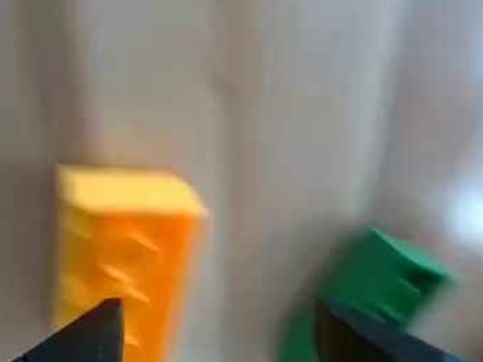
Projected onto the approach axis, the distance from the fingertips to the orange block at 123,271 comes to 0.5 inches.
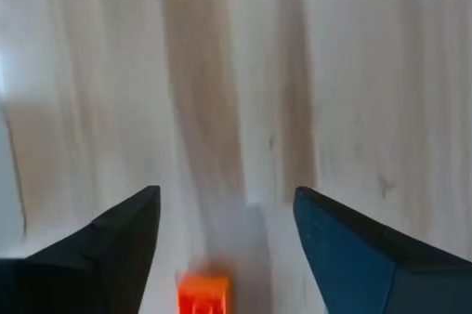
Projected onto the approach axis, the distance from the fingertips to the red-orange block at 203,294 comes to 2.0 inches.
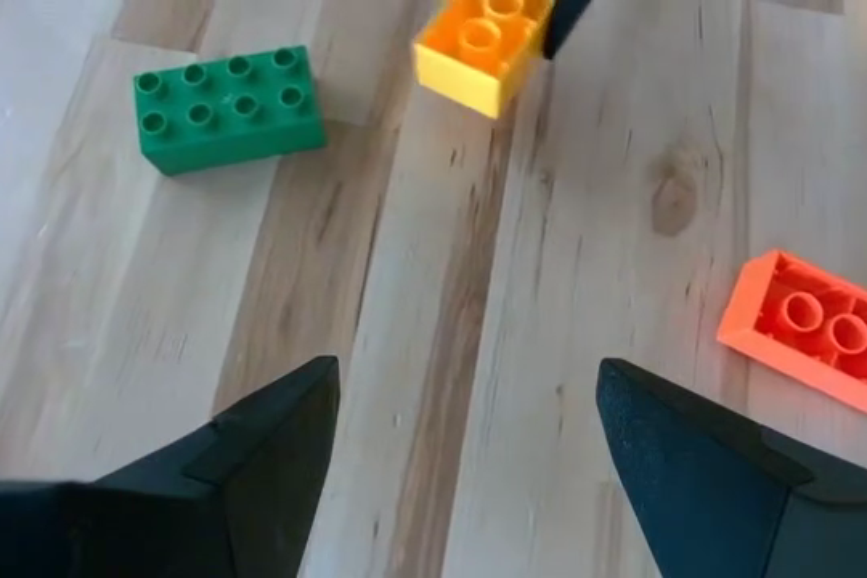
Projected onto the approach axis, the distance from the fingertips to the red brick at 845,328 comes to 2.4 inches.
